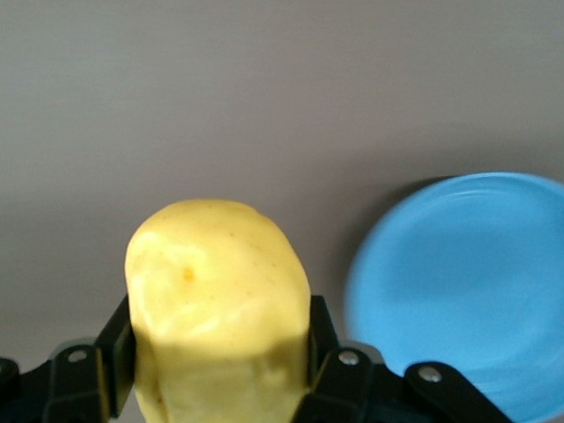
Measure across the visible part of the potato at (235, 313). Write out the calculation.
Actual size ≈ 5.6 cm
Edges: (130, 313), (308, 313)
Apparent size = 308 - 130 = 178 px
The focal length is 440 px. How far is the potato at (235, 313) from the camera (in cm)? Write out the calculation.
Depth = focal length · actual size / apparent size = 440 · 5.6 / 178 = 13.8 cm
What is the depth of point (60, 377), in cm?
10.4
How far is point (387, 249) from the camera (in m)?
0.335
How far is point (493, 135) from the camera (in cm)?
32.4
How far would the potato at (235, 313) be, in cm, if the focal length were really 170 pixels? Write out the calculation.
Depth = focal length · actual size / apparent size = 170 · 5.6 / 178 = 5.3 cm
